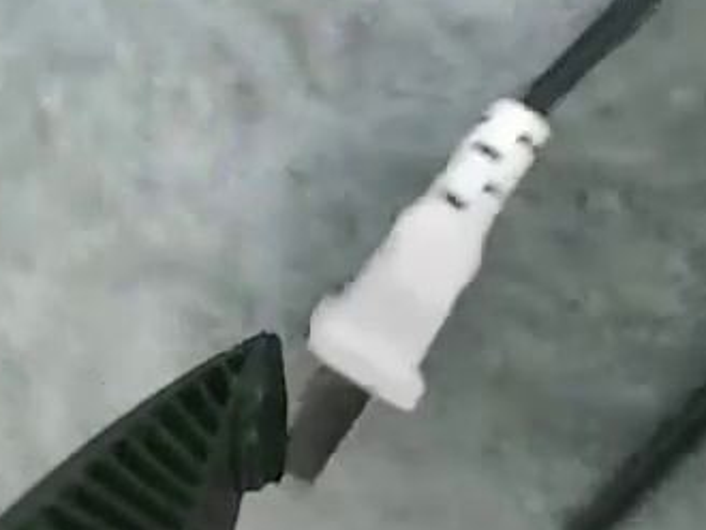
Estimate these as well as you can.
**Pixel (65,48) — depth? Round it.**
Around 13 cm

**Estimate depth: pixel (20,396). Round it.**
Around 14 cm

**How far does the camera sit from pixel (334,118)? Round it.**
Around 13 cm

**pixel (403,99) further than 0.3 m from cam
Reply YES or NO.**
NO

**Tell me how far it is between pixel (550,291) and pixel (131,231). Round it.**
Around 6 cm

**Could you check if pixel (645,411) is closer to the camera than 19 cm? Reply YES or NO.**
YES

